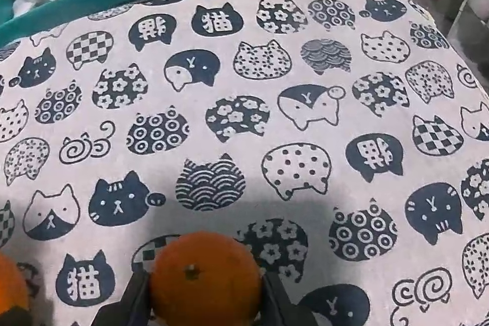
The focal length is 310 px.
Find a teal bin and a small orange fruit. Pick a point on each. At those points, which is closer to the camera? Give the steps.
Teal bin: pixel (0, 27), depth ≈ 29.5 cm
Small orange fruit: pixel (205, 282), depth ≈ 9.8 cm
Compare the depths: 9.8 < 29.5
Answer: small orange fruit
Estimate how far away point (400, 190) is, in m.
0.16
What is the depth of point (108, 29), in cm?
21.2
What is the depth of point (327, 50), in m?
0.20
